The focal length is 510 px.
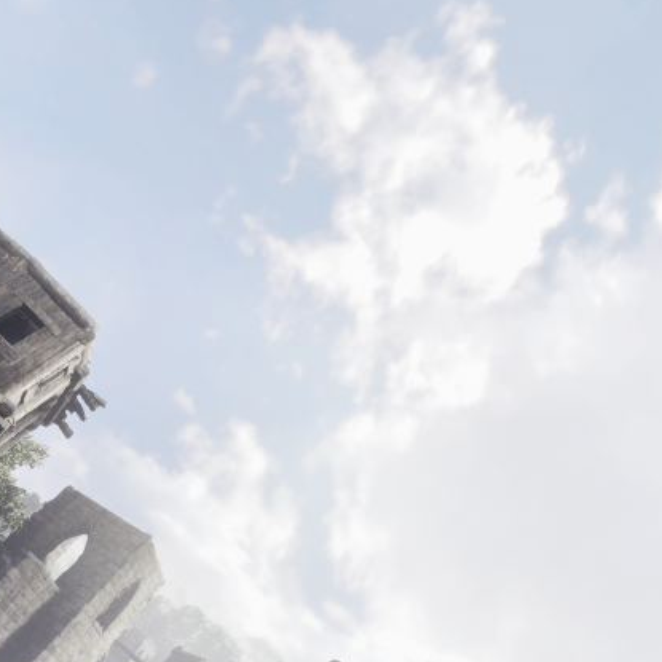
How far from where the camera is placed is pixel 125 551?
26586 mm

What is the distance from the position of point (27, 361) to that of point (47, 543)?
19198mm

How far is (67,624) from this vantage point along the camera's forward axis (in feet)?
77.6

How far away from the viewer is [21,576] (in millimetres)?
21604

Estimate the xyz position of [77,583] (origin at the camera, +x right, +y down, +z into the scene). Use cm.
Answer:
(-1273, 1289, 2517)

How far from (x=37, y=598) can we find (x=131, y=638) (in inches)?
1635

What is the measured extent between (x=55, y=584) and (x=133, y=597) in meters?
5.79

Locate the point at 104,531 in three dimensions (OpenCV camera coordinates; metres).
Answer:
(-12.23, 11.13, 27.39)

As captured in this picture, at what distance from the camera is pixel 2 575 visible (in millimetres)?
20774

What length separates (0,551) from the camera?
80.4ft

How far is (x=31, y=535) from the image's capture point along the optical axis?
88.3 ft

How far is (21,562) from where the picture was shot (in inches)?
838

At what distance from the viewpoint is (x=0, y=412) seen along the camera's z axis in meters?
11.7

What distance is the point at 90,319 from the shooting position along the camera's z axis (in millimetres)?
13933

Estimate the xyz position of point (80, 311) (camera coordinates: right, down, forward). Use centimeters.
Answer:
(-640, -34, 1383)
